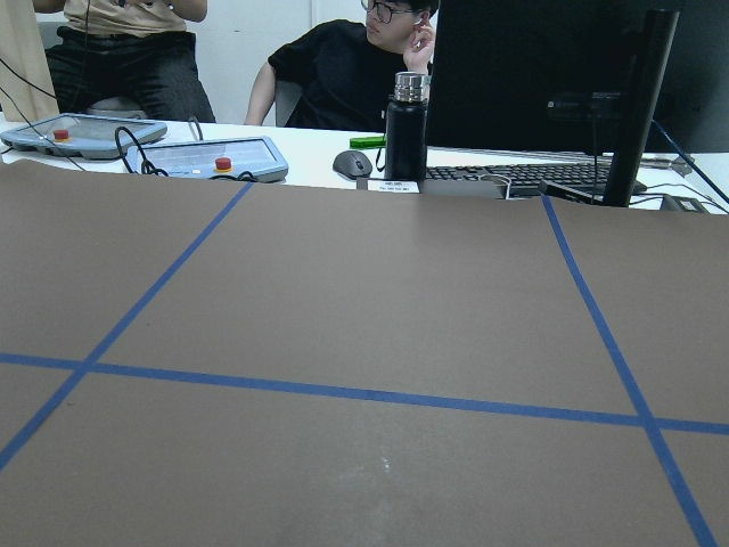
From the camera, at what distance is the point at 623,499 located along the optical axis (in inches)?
11.88

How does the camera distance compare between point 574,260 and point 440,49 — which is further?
point 440,49

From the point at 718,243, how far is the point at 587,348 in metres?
0.30

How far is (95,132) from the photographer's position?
3.818ft

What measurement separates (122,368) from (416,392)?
216mm

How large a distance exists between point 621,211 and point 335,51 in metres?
1.09

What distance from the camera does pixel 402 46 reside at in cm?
147.0

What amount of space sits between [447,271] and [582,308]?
5.10 inches

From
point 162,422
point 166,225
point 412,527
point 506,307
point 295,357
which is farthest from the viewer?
point 166,225

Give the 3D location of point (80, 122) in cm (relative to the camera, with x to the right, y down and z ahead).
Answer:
(-66.7, -35.0, 123.0)

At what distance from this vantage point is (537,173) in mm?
1032

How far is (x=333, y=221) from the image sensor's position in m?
0.62

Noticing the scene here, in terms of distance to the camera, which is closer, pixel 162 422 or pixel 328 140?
pixel 162 422

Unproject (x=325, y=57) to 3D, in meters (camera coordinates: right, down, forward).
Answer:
(-0.115, -0.620, 1.523)

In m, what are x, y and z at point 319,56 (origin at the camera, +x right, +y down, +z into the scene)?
(-0.132, -0.627, 1.531)

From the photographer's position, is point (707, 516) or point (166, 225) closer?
point (707, 516)

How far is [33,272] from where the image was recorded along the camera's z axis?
1.643 ft

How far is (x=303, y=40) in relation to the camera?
5.172 ft

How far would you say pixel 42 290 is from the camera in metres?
0.48

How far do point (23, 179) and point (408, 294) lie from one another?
0.57 m

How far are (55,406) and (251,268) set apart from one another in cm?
21.5

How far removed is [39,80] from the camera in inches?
52.77

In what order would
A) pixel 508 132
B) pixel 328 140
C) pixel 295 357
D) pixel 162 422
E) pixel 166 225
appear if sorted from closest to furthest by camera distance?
pixel 162 422 < pixel 295 357 < pixel 166 225 < pixel 508 132 < pixel 328 140
